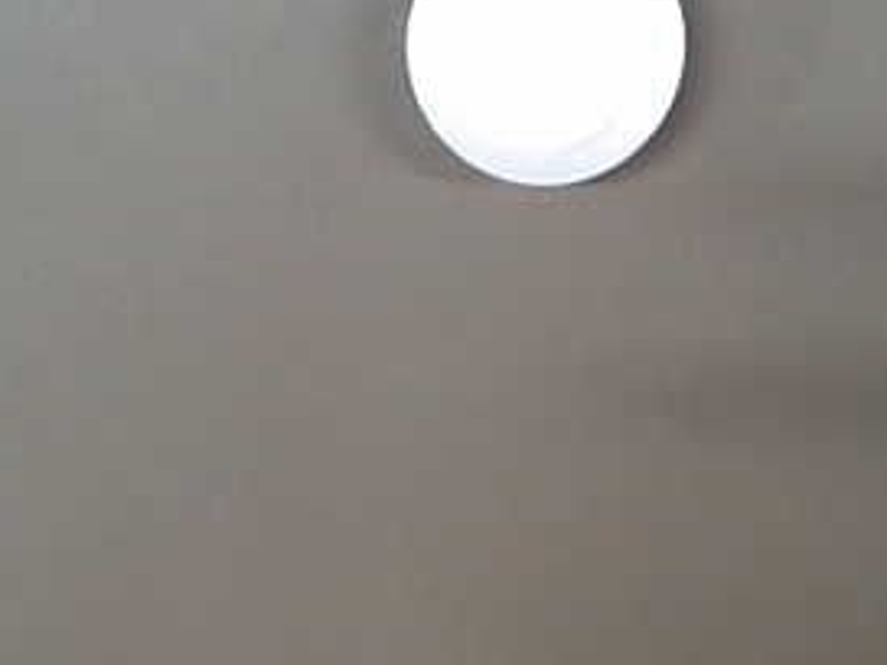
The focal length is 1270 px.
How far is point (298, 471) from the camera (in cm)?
64.2
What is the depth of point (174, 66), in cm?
59.4
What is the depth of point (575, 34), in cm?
58.4
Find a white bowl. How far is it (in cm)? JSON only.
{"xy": [546, 37], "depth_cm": 58.5}
